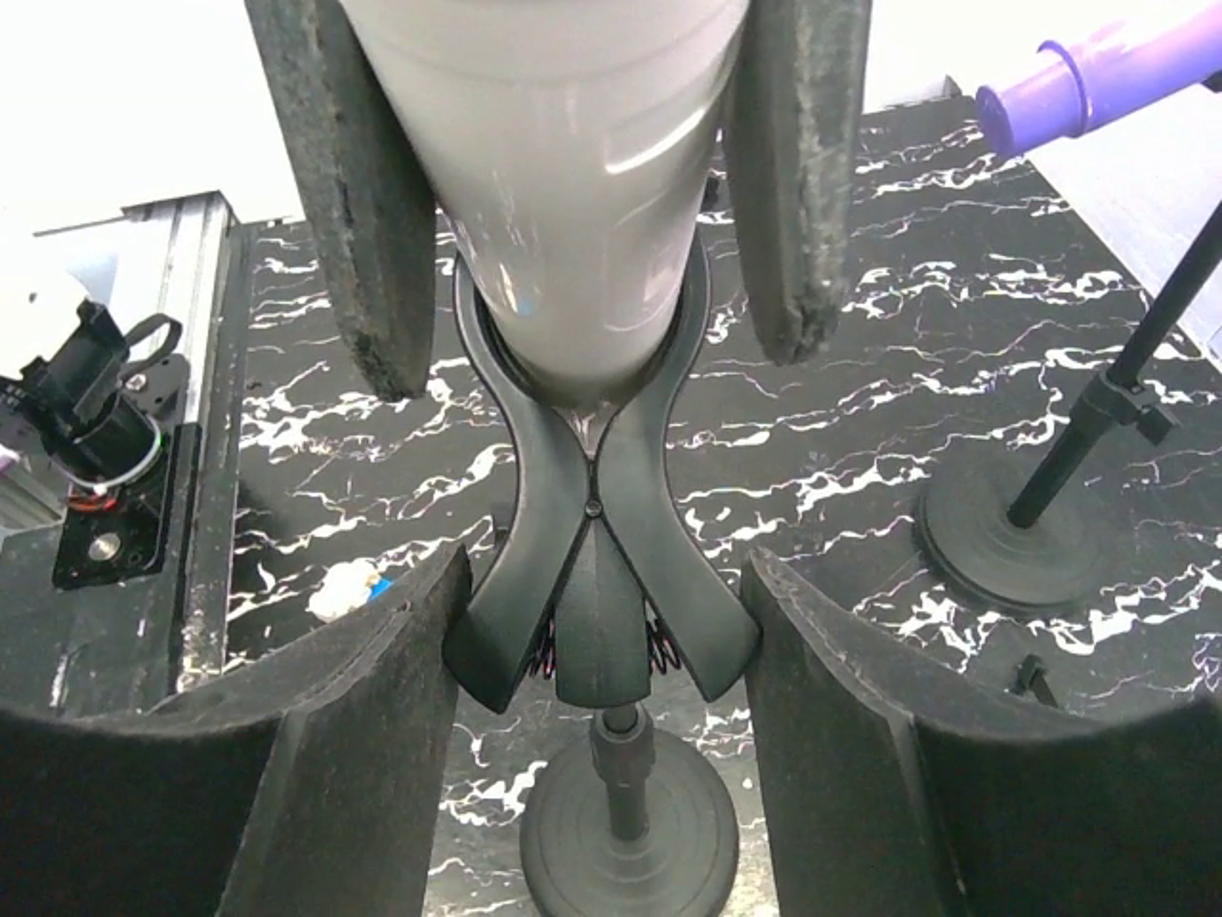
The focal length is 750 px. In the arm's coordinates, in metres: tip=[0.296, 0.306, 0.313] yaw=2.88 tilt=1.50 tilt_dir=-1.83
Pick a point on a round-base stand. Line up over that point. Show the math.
Round-base stand: pixel (676, 870)
Where the gripper would land: (604, 565)
Gap right in the image ≈ 0.020 m
Gap up in the image ≈ -0.017 m
Image right, in the arm's axes = (cos(yaw), sin(yaw)) = (cos(2.88), sin(2.88)) = (-0.966, 0.259)
Image up, in the arm's axes = (-sin(yaw), cos(yaw)) = (-0.259, -0.966)
Move = gap right × image right + gap up × image up = 0.020 × (-0.966, 0.259) + (-0.017) × (-0.259, -0.966) = (-0.015, 0.022) m
New position = tip + move = (0.296, 0.306) + (-0.015, 0.022) = (0.281, 0.328) m
Distance to move = √((-0.015)² + 0.022²) = 0.027 m
Lined up before moving (within 0.02 m)? 0.027 ≥ 0.02, so no
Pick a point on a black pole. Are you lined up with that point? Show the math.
Black pole: pixel (1051, 482)
Where the gripper would land: (604, 565)
Gap right in the image ≈ 0.234 m
Gap up in the image ≈ 0.165 m
Image right, in the arm's axes = (cos(yaw), sin(yaw)) = (cos(2.88), sin(2.88)) = (-0.966, 0.259)
Image up, in the arm's axes = (-sin(yaw), cos(yaw)) = (-0.259, -0.966)
Move = gap right × image right + gap up × image up = 0.234 × (-0.966, 0.259) + 0.165 × (-0.259, -0.966) = (-0.269, -0.099) m
New position = tip + move = (0.296, 0.306) + (-0.269, -0.099) = (0.027, 0.207) m
Distance to move = √((-0.269)² + (-0.099)²) = 0.287 m
Lined up (within 0.02 m)? 0.287 ≥ 0.02, so no
